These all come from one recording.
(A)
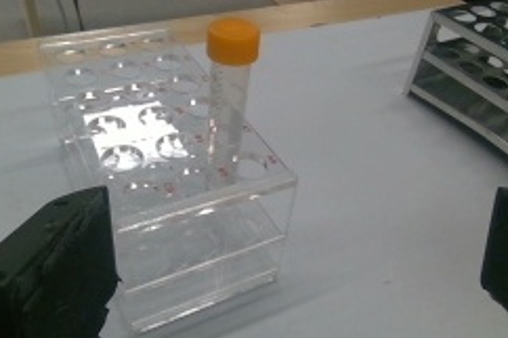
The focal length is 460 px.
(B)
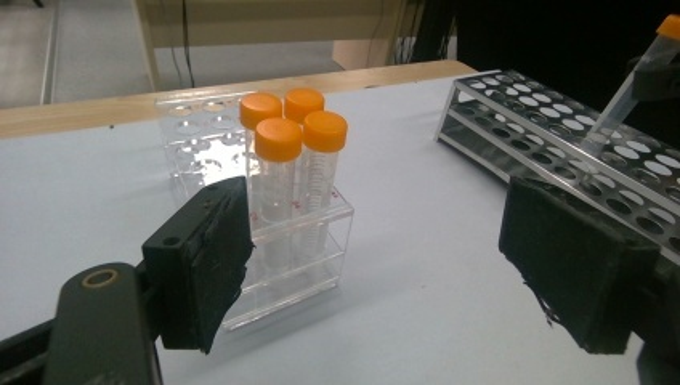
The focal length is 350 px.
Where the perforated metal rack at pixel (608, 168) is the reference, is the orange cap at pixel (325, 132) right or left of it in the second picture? Left
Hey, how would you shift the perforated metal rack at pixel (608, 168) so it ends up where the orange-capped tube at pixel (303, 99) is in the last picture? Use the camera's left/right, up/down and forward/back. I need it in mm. 223 millimeters left / 29 millimeters up / 86 millimeters back
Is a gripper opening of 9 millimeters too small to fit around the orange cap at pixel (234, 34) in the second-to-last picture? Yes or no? Yes
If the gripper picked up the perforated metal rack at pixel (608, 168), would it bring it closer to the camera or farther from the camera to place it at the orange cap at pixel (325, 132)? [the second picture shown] Closer
